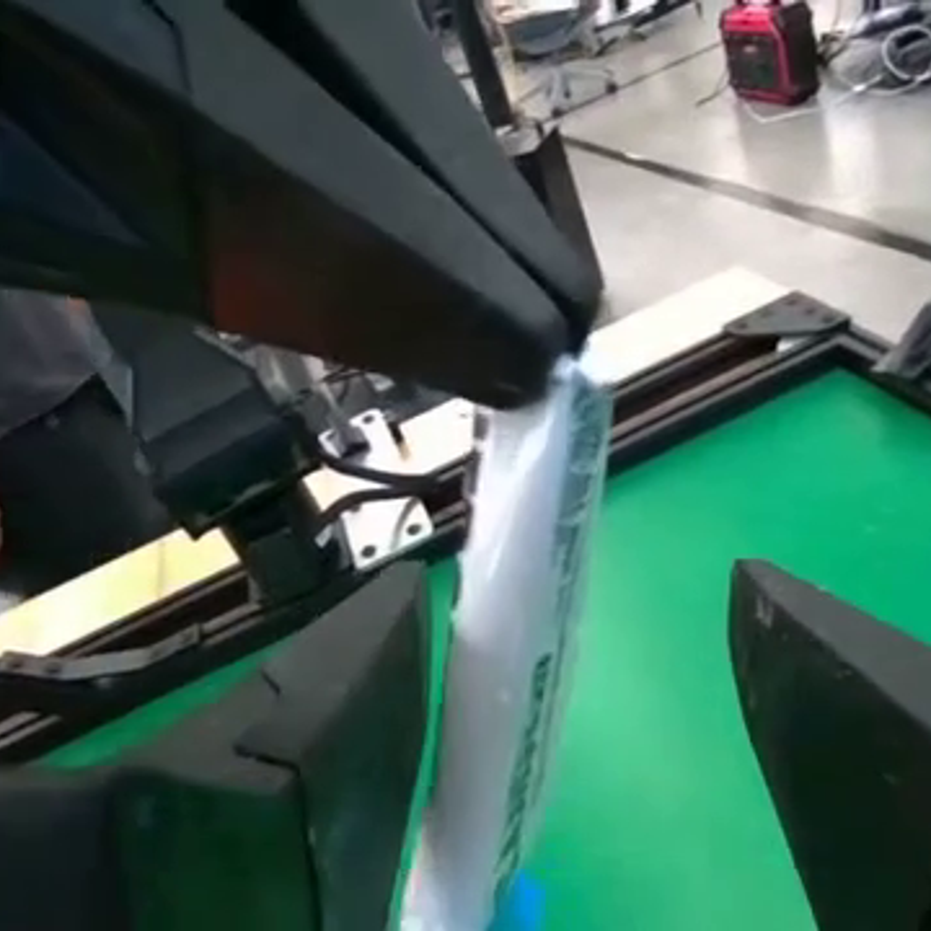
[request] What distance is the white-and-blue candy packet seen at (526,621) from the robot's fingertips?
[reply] 0.9 inches
